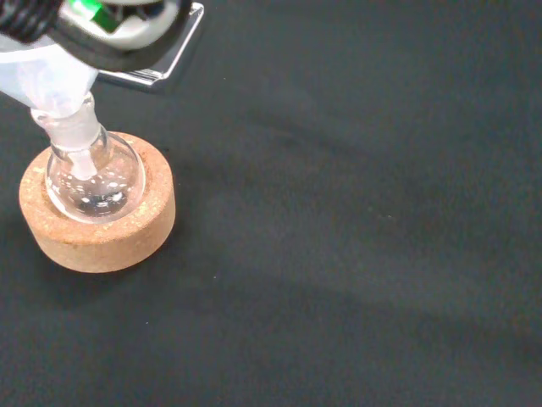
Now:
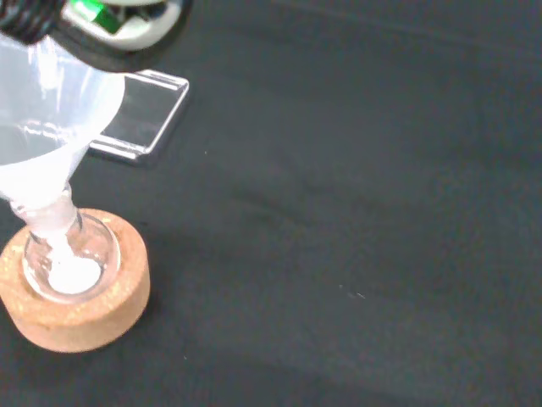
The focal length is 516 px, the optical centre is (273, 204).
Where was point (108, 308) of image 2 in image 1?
[137, 226]
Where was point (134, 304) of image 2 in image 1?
[161, 224]
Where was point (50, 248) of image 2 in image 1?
[73, 164]
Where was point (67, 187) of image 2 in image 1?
[88, 98]
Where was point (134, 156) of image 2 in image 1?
[150, 82]
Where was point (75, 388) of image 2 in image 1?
[106, 307]
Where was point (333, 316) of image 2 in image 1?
[362, 238]
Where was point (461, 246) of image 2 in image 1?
[492, 168]
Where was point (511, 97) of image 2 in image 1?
[541, 18]
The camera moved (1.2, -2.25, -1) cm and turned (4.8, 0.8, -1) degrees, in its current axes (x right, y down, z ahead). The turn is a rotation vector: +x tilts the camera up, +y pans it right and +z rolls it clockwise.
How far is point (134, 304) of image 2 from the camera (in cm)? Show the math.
Same point in image 1: (161, 224)
Lens distortion: small
Corrected for the turn = (161, 224) rotated by (-4.8, -0.8, 1) degrees = (152, 266)
Disparity in y = 266 - 304 = -38 px
Pixels from centre = 266 - 204 = 62 px
Depth = (focal length × move down - pixels from centre × move ahead) / disparity = (516 × (-2.25) - 62 × (-1)) / (-38) = (-1161 - (-62)) / (-38) = -1099 / (-38) = 28.9 cm
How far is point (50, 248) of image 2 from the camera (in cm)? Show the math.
Same point in image 1: (73, 164)
Lens distortion: small
Corrected for the turn = (73, 164) rotated by (-4.8, -0.8, 1) degrees = (66, 204)
Disparity in y = 204 - 248 = -44 px
Pixels from centre = 204 - 204 = 0 px
Depth = (focal length × move down - pixels from centre × move ahead) / disparity = (516 × (-2.25) - 0 × (-1)) / (-44) = (-1161 - 0) / (-44) = -1161 / (-44) = 26.4 cm
